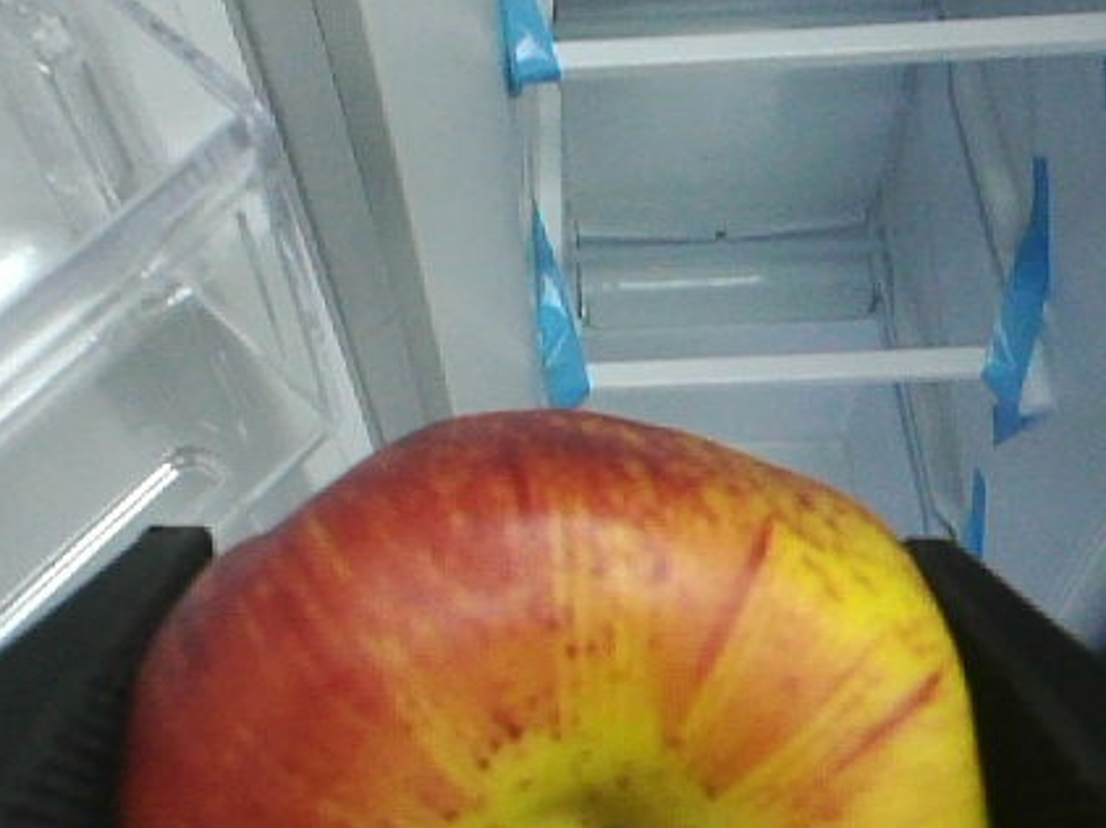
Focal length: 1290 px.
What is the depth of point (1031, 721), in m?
0.09
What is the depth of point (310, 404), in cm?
22.1
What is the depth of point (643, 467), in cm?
9.7
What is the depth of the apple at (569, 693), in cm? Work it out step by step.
Real size ≈ 5.9 cm
Edge pixels: (134, 693), (965, 693)
Size in pixels = 965 − 134 = 831 px
Depth = focal length × real size / size in pixels = 1290 × 5.9 / 831 = 9.2 cm
